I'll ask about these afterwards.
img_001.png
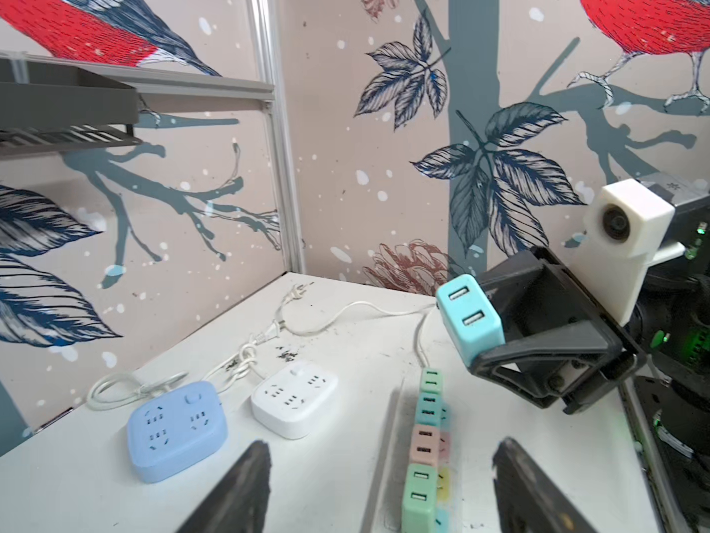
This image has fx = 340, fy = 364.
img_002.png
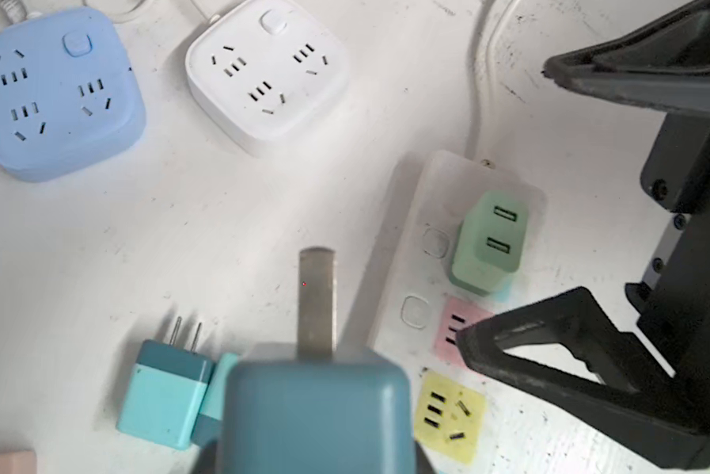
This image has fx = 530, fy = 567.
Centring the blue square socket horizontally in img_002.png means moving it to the right.
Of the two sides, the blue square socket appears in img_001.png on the right.
